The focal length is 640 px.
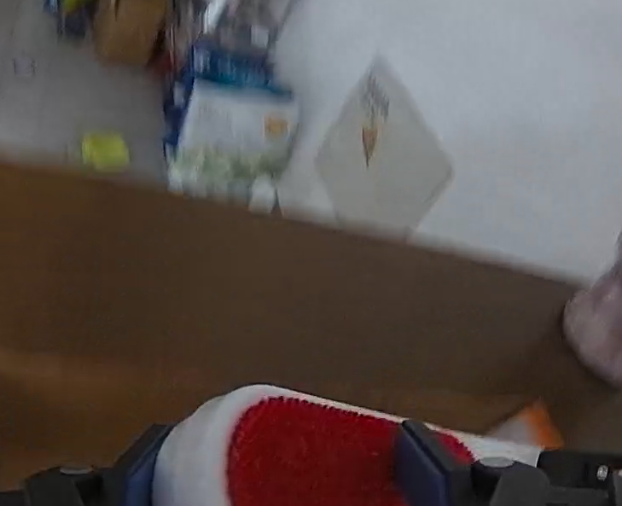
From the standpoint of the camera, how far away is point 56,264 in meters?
0.35

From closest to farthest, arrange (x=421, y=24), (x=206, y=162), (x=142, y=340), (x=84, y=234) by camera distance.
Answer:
(x=142, y=340) → (x=84, y=234) → (x=421, y=24) → (x=206, y=162)

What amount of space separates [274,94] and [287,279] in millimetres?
1345

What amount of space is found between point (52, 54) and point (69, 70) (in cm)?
10.8

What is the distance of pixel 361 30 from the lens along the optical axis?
1546 mm

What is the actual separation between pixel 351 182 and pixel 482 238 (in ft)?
1.48

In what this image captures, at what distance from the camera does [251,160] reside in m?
1.68

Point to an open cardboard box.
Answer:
(201, 384)

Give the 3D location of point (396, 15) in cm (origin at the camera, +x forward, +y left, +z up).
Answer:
(142.4, -20.2, 55.9)

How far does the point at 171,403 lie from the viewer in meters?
0.27

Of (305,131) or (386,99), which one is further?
(305,131)

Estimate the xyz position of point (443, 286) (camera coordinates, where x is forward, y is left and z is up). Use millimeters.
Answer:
(547, -115, -28)

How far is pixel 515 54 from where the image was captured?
109.1cm

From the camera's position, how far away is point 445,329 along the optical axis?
0.50 meters

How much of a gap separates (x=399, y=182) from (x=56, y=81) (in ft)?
3.78

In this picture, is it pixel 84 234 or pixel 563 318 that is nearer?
pixel 84 234

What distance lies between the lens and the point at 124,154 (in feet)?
5.57

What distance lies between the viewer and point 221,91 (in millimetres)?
1594
